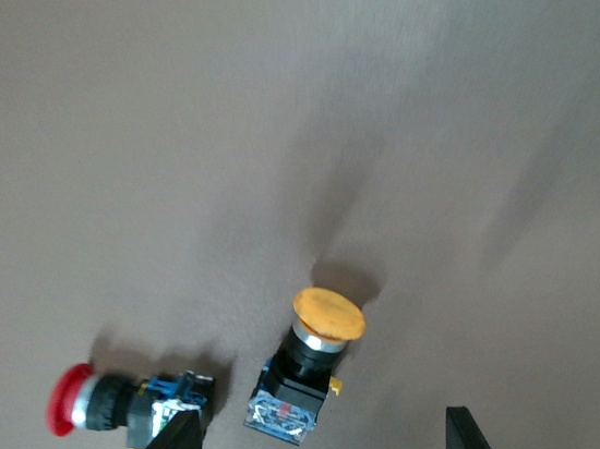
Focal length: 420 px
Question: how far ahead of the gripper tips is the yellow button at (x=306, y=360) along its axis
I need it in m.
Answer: 0.046 m in the pointing direction.

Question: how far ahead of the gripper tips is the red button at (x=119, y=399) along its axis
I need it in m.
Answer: 0.059 m in the pointing direction.

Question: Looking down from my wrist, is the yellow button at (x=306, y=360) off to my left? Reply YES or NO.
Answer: YES

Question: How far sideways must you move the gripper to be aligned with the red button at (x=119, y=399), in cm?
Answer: About 11.3 cm to the left.

